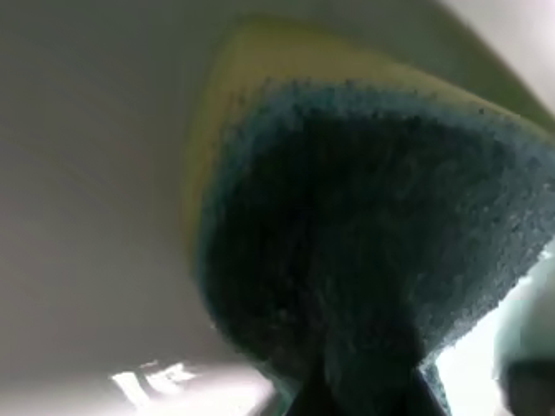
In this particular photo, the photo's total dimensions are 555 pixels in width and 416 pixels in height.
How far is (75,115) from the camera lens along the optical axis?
0.086 metres

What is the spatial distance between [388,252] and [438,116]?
0.085 feet

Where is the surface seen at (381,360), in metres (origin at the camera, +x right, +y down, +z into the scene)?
(0.018, 0.027, 0.093)

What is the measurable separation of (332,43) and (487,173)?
3.7cm

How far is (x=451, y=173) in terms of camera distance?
9.5cm

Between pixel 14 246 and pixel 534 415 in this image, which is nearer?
pixel 14 246

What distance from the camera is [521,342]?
116 mm

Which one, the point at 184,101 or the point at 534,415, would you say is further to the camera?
the point at 534,415

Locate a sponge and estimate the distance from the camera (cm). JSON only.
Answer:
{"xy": [378, 217], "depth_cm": 9.6}

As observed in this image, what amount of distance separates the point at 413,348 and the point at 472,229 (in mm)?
24

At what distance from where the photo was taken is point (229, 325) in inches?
4.10

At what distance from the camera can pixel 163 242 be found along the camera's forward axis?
9.8 centimetres

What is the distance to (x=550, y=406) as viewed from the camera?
0.365ft

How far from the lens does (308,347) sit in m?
0.102

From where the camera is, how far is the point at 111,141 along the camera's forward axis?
3.51 inches

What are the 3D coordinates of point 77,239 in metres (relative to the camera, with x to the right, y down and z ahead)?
(-0.032, 0.005, 0.093)

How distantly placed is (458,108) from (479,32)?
1.8 centimetres
